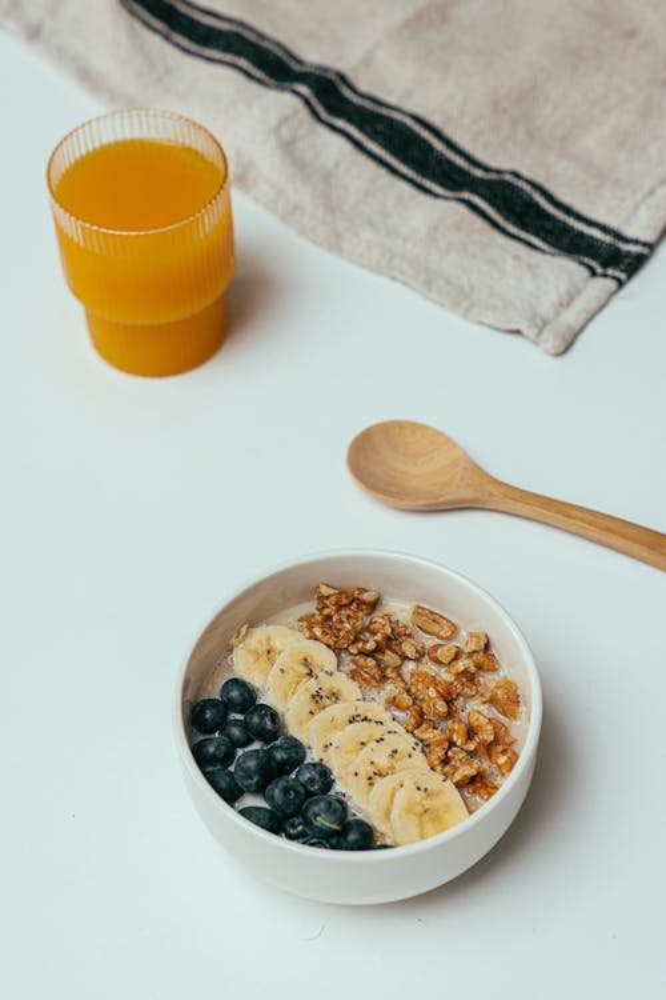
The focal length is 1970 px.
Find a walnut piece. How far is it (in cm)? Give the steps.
Pixel: (338, 615)
Edges: (307, 635), (377, 592)
Apparent span = √((377 - 307)² + (635 - 592)²) = 82 px
Real span ≈ 3.3 cm
Depth = focal length × real span / apparent span = 1970 × 3.3 / 82 = 79.3 cm
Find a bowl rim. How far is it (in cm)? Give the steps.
Pixel: (397, 850)
Edges: (176, 730), (541, 708)
Apparent span = √((541 - 176)² + (730 - 708)²) = 366 px
Real span ≈ 13.0 cm
Depth = focal length × real span / apparent span = 1970 × 13.0 / 366 = 70.0 cm
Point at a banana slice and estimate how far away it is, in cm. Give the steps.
Pixel: (340, 722)
Edges: (311, 740), (378, 703)
Apparent span = √((378 - 311)² + (740 - 703)²) = 77 px
Real span ≈ 3.0 cm
Depth = focal length × real span / apparent span = 1970 × 3.0 / 77 = 76.8 cm
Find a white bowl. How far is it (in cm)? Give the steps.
Pixel: (364, 863)
Edges: (350, 903), (372, 551)
Apparent span = √((372 - 350)² + (903 - 551)²) = 353 px
Real span ≈ 12.8 cm
Depth = focal length × real span / apparent span = 1970 × 12.8 / 353 = 71.4 cm
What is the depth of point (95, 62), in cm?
110.6
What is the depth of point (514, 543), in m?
0.86
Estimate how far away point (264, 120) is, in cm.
104.7
